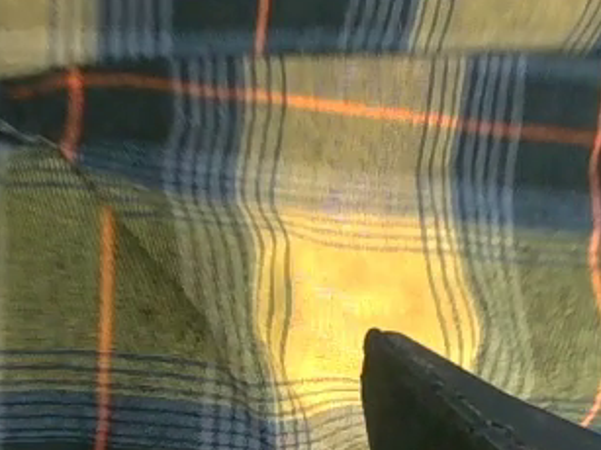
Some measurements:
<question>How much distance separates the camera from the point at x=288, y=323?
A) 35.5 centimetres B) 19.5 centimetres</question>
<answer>B</answer>
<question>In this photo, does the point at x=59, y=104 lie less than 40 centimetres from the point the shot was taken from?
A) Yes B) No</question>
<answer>A</answer>
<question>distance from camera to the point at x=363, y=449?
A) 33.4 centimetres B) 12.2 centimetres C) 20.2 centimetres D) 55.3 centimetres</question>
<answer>C</answer>
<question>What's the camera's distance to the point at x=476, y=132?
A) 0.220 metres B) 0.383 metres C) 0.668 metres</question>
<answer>A</answer>
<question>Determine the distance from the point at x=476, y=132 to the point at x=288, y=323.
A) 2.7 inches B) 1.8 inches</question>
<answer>A</answer>
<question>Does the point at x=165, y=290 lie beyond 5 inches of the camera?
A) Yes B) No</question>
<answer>A</answer>
